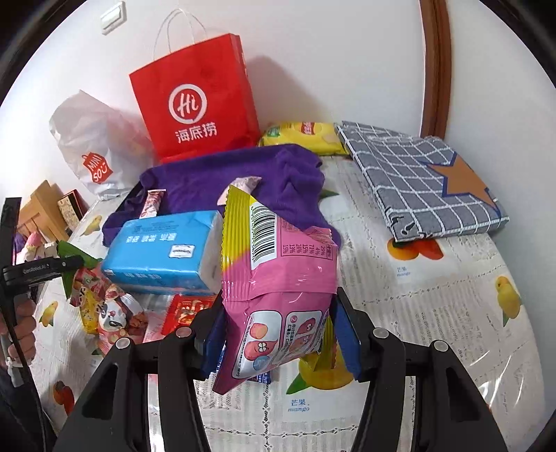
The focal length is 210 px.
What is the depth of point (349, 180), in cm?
34.0
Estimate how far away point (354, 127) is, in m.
0.431
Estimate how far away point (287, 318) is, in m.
0.089
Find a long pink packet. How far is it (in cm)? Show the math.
Location: (278, 270)
Endpoints: (222, 290), (331, 297)
Size in the image = √((331 - 222)² + (297 - 290)²) = 109 px
True size ≈ 5.2 cm
Depth = focal length · true size / size in the image = 210 · 5.2 / 109 = 10.0 cm
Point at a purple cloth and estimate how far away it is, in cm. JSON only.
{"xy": [290, 185], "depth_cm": 28.1}
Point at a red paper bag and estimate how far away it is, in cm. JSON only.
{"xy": [194, 96], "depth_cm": 31.0}
